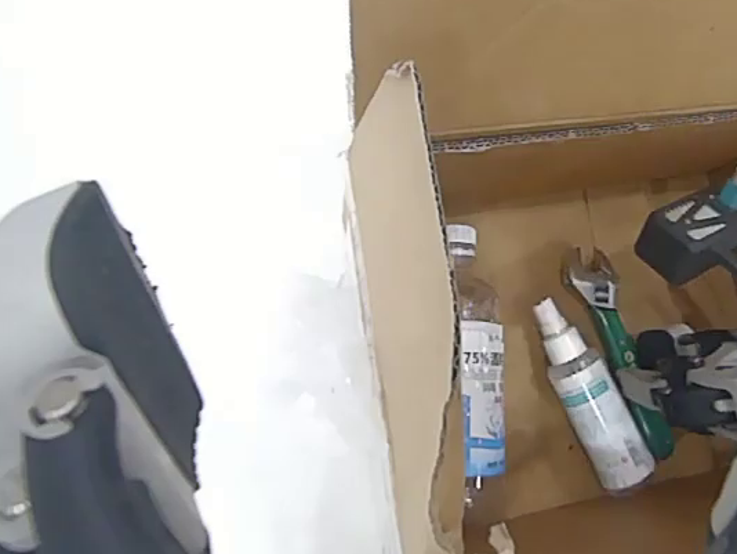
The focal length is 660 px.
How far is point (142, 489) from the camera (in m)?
0.081
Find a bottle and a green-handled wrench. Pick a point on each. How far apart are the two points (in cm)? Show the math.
Bottle: pixel (596, 411), depth: about 42.9 cm
Green-handled wrench: pixel (591, 278), depth: about 46.8 cm
Difference in the image plane: about 8.3 cm
Depth difference = 46.8 - 42.9 = 3.9 cm
Straight-line distance = sqrt(difference in the image plane^2 + depth difference^2) = sqrt(8.3^2 + 3.9^2) = 9.2 cm
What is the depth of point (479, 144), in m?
0.339
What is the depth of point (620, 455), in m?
0.426
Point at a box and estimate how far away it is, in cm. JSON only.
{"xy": [561, 55], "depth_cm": 30.9}
